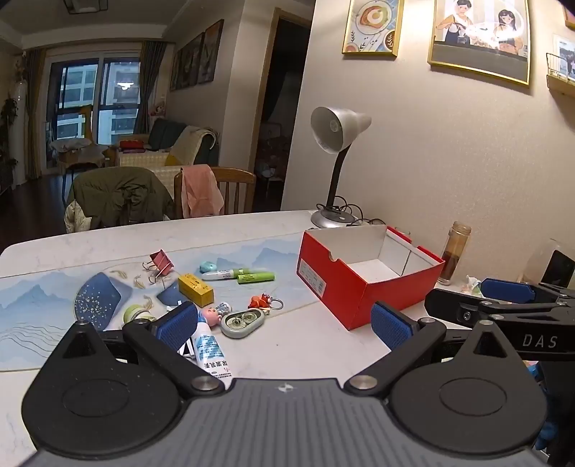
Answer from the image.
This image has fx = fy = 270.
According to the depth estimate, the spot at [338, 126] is 70.8 cm from the camera.
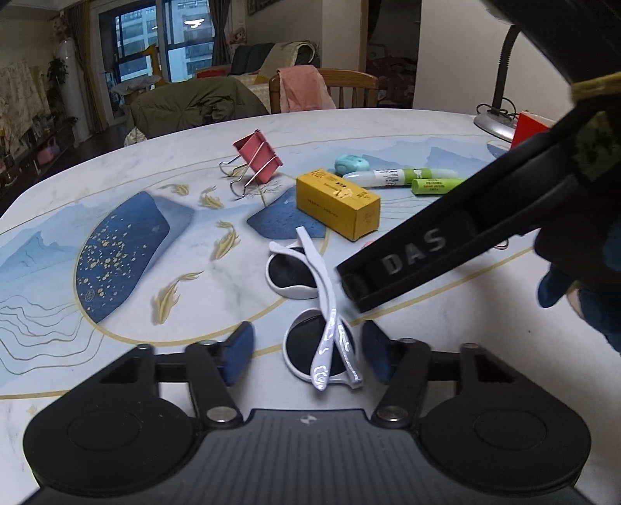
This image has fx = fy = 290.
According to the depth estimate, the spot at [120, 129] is 324.6 cm from the camera.
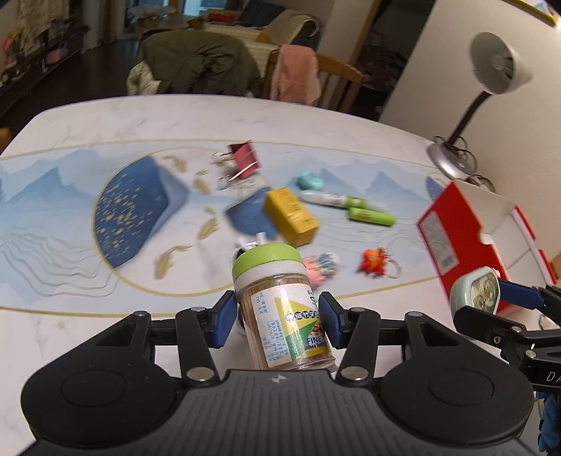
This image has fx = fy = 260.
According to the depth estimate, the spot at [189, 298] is 24.9 cm from the camera.
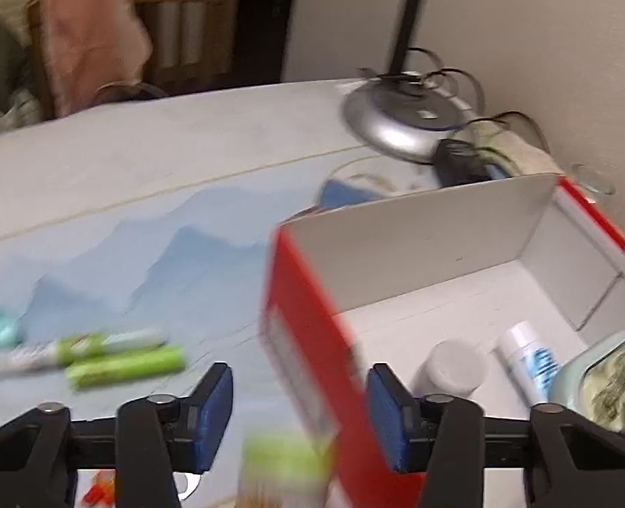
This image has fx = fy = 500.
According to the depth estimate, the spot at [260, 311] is 39.4 cm from the camera.
